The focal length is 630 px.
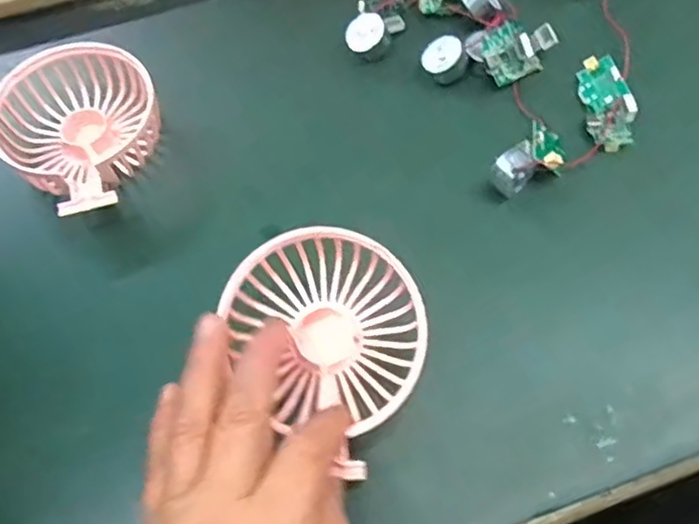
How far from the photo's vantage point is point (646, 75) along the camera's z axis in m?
0.372

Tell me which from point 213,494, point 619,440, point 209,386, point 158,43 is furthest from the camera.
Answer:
point 158,43

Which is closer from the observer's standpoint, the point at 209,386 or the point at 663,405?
the point at 209,386

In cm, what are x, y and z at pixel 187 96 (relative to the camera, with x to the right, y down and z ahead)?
(-10.0, -10.2, 38.6)

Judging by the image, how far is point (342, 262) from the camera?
309mm

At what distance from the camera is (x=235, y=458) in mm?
230

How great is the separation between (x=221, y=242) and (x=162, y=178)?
0.053 m

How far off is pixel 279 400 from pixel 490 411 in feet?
0.319

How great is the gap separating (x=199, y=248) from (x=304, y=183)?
7.0 centimetres

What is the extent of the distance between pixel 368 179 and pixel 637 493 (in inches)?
7.92

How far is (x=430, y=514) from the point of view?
27.6cm

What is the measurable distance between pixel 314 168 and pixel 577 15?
0.192 metres

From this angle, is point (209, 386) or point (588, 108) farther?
point (588, 108)

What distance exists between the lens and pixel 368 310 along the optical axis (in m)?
0.306

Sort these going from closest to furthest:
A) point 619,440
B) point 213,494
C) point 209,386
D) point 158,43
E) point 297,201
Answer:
1. point 213,494
2. point 209,386
3. point 619,440
4. point 297,201
5. point 158,43

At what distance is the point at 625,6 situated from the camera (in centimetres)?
40.2

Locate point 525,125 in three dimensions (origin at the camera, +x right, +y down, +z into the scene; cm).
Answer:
(10.1, -7.8, 36.5)

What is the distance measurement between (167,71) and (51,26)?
86 millimetres

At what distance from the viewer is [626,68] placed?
37.4cm

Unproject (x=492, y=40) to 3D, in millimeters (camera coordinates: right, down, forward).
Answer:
(83, -130, 371)

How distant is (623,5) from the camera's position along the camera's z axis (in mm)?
400

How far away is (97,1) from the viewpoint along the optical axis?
408mm
